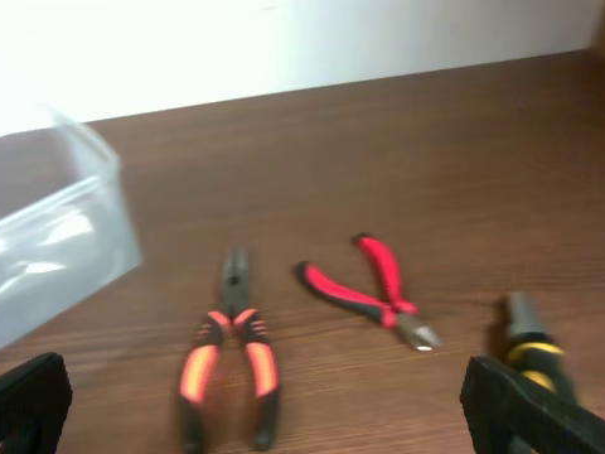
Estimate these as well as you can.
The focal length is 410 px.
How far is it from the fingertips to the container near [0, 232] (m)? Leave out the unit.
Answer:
0.227
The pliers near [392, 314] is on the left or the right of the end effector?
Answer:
right
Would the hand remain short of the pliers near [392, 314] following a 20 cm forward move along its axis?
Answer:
No.
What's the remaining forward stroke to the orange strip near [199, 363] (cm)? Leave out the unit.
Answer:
12.3
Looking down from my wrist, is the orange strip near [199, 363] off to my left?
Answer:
Yes.
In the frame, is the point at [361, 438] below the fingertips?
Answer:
Yes.
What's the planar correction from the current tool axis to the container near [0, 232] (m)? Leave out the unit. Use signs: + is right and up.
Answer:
[-0.164, -0.037]
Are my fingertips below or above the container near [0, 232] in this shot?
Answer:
Below.
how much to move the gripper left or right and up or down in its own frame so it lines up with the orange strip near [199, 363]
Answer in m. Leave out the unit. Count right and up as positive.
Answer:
[-0.041, -0.112]
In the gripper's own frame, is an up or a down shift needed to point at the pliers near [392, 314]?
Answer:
down
